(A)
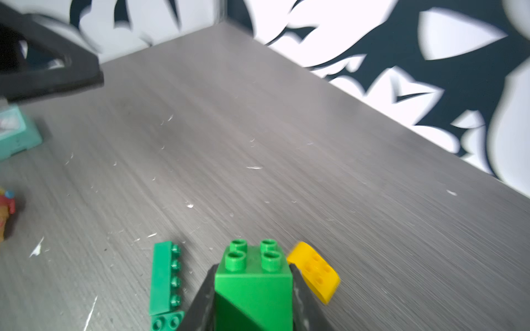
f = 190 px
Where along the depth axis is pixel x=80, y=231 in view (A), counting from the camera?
Approximately 23.7 cm.
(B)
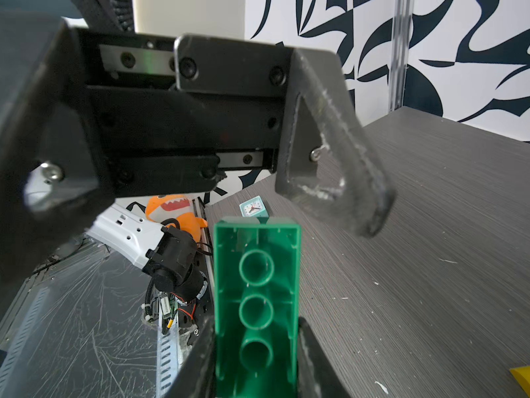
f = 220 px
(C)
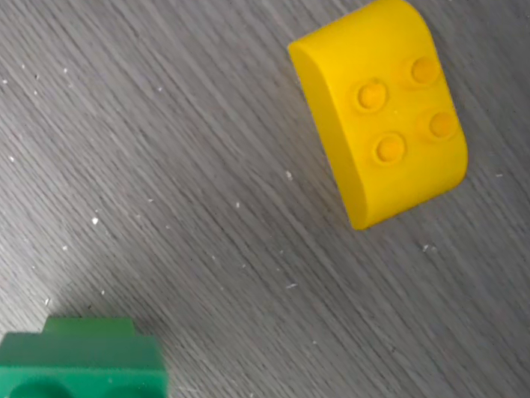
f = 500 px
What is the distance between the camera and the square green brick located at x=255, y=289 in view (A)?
Approximately 7.6 cm.
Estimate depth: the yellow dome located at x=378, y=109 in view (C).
Approximately 16.9 cm.
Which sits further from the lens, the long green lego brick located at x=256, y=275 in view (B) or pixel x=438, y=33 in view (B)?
Pixel x=438, y=33 in view (B).
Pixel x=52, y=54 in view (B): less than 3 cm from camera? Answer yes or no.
No.
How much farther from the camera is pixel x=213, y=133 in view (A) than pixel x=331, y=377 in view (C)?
15.4 cm.
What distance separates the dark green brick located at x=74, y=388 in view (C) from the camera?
Approximately 7.4 cm.
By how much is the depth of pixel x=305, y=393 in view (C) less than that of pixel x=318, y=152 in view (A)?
15.7 cm.
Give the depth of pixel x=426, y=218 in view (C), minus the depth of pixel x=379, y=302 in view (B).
-15.2 cm.
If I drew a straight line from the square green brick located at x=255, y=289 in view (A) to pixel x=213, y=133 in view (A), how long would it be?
Approximately 30.2 cm.
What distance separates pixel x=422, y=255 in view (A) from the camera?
Approximately 26.4 cm.
